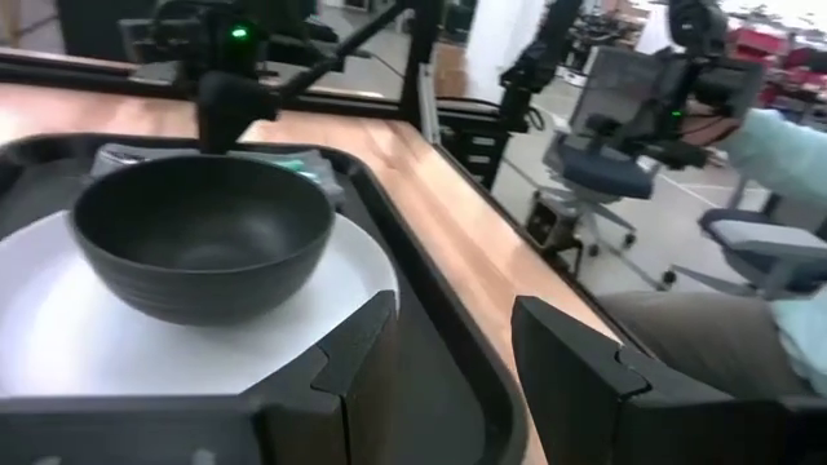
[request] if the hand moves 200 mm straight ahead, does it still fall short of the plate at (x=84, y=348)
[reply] No
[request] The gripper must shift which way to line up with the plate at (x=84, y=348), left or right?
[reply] Left
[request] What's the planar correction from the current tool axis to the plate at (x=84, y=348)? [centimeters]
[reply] Left: 20.6 cm, down: 8.9 cm
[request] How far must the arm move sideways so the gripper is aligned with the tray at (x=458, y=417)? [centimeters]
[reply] Right: 1.6 cm
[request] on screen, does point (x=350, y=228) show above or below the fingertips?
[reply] Above
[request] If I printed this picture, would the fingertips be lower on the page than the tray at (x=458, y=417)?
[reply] No
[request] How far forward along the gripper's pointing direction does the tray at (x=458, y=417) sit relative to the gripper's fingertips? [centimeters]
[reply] Approximately 11.8 cm
